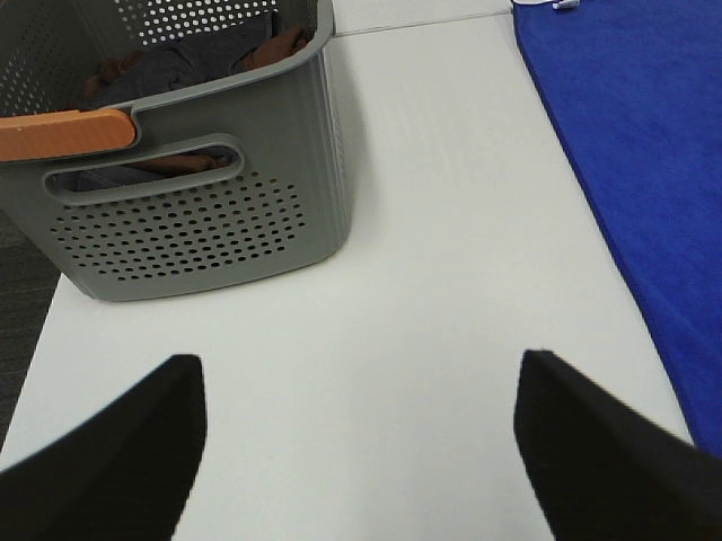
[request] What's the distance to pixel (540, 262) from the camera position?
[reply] 443 mm
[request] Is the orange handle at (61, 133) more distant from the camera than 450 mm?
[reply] Nope
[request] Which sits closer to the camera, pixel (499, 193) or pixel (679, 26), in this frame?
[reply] Pixel (499, 193)
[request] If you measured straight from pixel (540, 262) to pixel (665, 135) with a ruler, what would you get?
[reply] 194 mm
